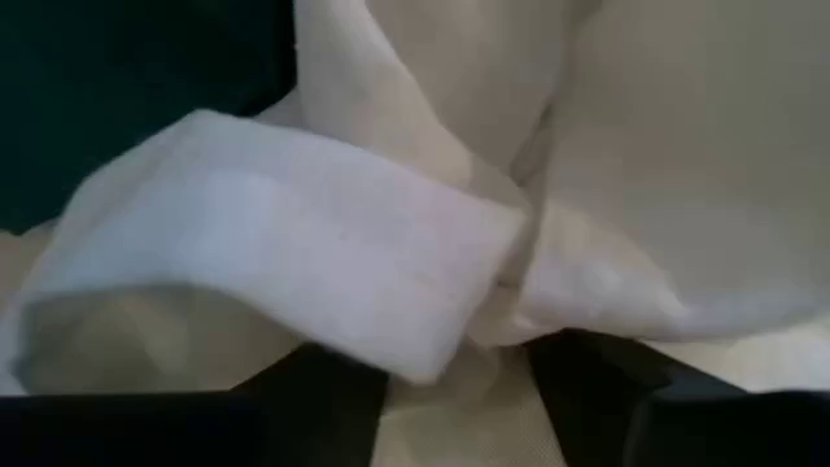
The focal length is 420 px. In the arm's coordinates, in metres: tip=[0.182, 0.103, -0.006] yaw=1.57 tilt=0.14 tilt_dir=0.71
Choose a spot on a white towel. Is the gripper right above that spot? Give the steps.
White towel: at (324, 247)
Spot straight below the gripper: (462, 306)
Offset right in the picture ~ -0.031 m
Offset up in the picture ~ 0.029 m
Picture right, in the arm's axes = (cos(yaw), sin(yaw)) = (cos(1.57), sin(1.57)) = (0.001, 1.000)
Picture up, in the arm's axes = (-sin(yaw), cos(yaw)) = (-1.000, 0.001)
Move = offset right * picture right + offset up * picture up = -0.031 * (0.001, 1.000) + 0.029 * (-1.000, 0.001) = (-0.029, -0.031) m
Target = tip + move = (0.182, 0.103) + (-0.029, -0.031) = (0.153, 0.072) m
Distance to move = sqrt((-0.029)**2 + (-0.031)**2) = 0.042 m
Lined up (within 0.02 m)? 0.042 >= 0.02, so no
